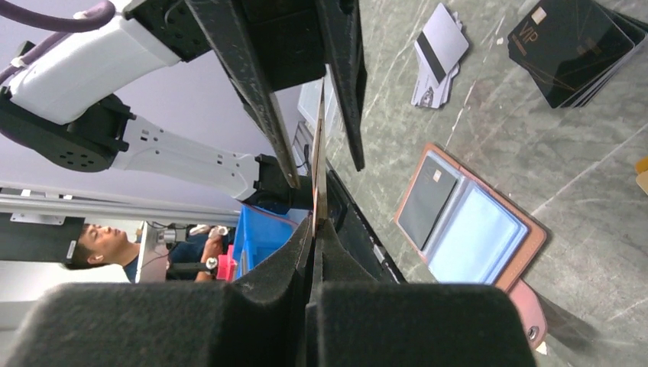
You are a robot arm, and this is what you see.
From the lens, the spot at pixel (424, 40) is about 38.4 cm away.
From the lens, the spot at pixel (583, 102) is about 21.7 cm away.
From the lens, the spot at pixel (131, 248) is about 158.9 cm away.
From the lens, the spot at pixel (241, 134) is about 82.8 cm away.
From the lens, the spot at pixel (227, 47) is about 15.9 cm away.
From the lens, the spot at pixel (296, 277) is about 8.1 cm away.
